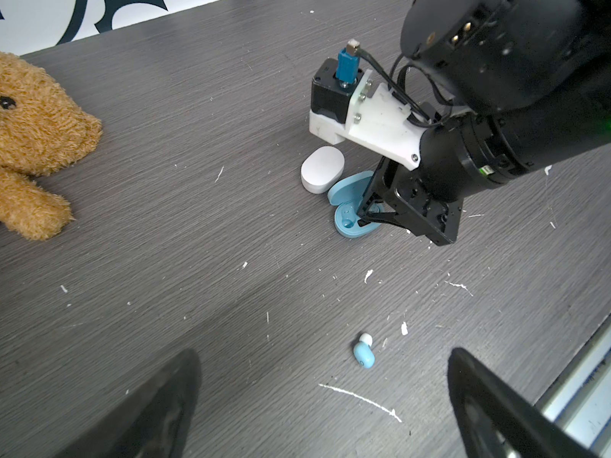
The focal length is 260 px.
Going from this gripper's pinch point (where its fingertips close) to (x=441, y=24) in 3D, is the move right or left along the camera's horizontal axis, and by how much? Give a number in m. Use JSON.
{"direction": "right", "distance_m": 0.055}

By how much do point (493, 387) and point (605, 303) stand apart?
1.136ft

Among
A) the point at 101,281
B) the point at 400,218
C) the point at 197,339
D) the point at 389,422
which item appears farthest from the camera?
the point at 101,281

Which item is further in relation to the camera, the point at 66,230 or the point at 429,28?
the point at 66,230

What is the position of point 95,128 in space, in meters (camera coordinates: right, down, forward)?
(-0.266, -0.120, 0.338)

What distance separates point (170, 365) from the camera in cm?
8.5

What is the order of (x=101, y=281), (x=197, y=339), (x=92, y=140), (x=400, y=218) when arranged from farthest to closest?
1. (x=92, y=140)
2. (x=101, y=281)
3. (x=197, y=339)
4. (x=400, y=218)

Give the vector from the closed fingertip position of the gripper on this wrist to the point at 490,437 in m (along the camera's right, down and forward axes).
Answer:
(0.051, 0.012, -0.019)

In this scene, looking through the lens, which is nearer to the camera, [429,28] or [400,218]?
[429,28]

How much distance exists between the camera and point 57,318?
266 mm

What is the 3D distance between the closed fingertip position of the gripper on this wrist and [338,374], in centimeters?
17.3

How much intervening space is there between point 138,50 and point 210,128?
206mm

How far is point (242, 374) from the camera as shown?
24.7 cm

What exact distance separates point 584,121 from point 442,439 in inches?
9.85

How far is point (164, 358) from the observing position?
253mm

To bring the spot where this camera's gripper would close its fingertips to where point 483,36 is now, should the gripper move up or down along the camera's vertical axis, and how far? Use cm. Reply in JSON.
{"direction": "up", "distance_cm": 11.9}

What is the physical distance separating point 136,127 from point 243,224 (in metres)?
0.207

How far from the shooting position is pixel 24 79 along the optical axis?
10.89 inches

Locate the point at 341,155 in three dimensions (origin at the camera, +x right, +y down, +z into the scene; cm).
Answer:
(4.6, -8.4, 31.0)

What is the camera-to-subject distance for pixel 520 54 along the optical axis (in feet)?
0.317

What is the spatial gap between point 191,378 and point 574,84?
203 mm

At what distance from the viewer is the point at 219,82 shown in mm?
392

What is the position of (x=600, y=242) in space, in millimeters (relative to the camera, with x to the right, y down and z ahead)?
(365, 16, 295)

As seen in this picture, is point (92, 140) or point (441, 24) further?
point (92, 140)

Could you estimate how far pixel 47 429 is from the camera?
23.5 cm

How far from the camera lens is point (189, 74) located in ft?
1.308

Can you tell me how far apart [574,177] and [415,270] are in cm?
27.8
